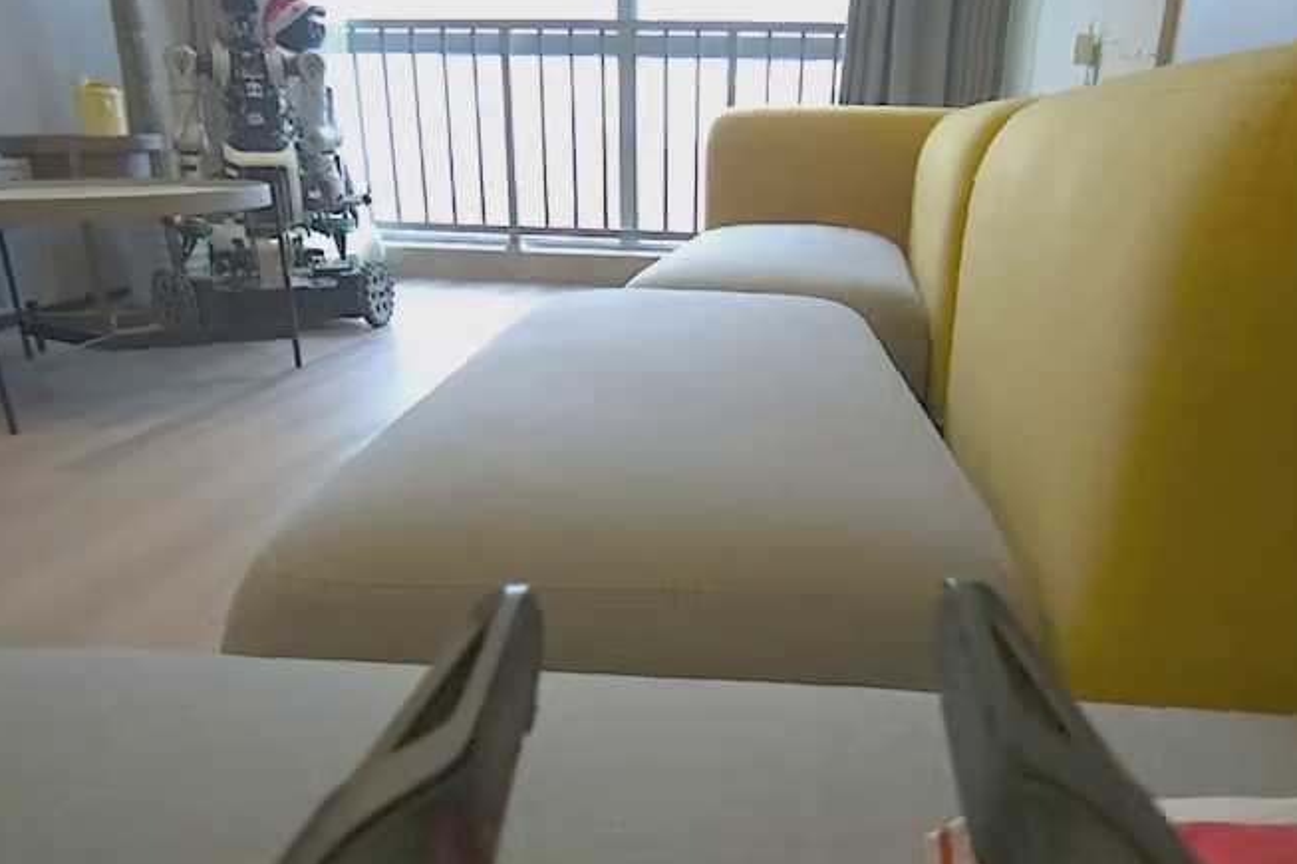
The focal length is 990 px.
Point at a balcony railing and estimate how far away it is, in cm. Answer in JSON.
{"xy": [495, 110], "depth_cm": 376.4}
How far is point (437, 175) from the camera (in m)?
3.870
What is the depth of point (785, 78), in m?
3.602
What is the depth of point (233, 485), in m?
1.746
